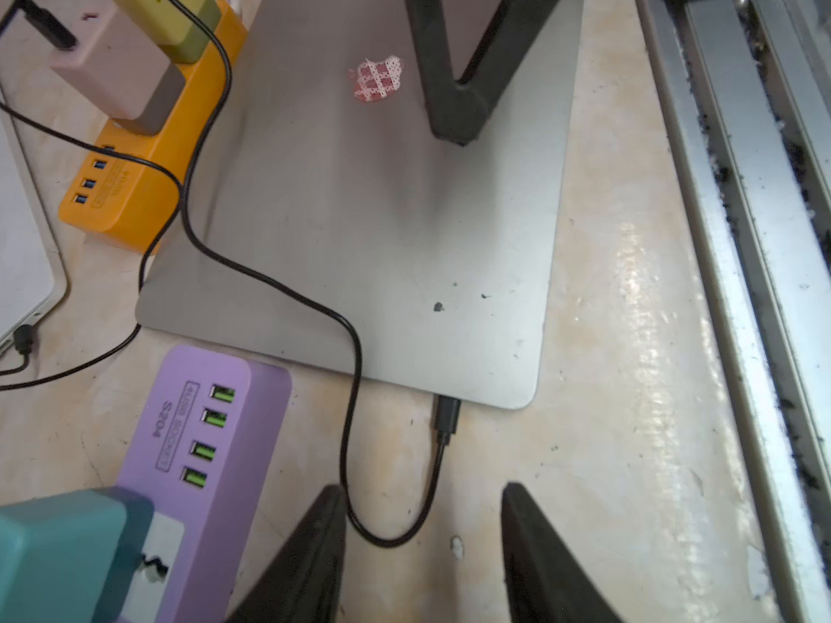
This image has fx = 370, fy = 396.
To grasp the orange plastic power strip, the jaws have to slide left.
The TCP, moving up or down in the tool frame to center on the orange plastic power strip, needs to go 4 cm up.
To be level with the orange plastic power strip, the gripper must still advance 14 cm.
